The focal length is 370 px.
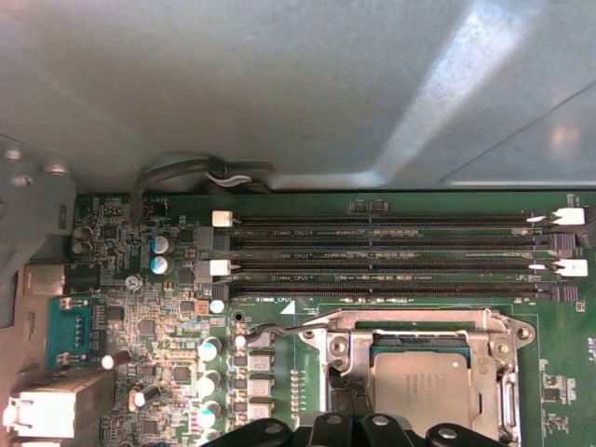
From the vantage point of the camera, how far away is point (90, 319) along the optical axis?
0.172 metres

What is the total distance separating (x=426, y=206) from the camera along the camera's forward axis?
167 mm

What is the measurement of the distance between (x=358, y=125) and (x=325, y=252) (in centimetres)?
7.6

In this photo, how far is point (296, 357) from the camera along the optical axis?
0.166 meters

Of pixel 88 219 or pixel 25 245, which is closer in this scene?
pixel 25 245

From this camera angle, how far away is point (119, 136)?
109 mm

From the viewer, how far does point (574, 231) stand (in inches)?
5.76

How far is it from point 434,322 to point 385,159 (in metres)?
0.078

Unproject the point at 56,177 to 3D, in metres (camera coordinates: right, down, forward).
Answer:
(-0.085, -0.017, 0.128)

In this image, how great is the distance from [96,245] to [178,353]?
0.064 metres

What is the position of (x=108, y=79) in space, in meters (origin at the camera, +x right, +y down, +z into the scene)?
(-0.040, -0.031, 0.076)

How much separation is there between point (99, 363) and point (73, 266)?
49mm

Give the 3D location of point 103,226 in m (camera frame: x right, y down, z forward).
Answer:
(-0.093, 0.000, 0.175)

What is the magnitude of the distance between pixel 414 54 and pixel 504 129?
0.139 ft

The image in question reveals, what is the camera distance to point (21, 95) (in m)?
0.081

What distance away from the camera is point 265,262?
0.549 feet

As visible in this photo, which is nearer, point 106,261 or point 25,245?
point 25,245

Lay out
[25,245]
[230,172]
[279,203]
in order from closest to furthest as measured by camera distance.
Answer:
[25,245] → [230,172] → [279,203]

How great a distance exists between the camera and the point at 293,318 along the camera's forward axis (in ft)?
0.548

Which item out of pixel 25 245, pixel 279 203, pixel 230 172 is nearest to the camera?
pixel 25 245

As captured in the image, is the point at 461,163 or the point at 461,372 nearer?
the point at 461,163

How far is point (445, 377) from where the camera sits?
15.4 centimetres

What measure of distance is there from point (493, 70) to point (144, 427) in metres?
0.188
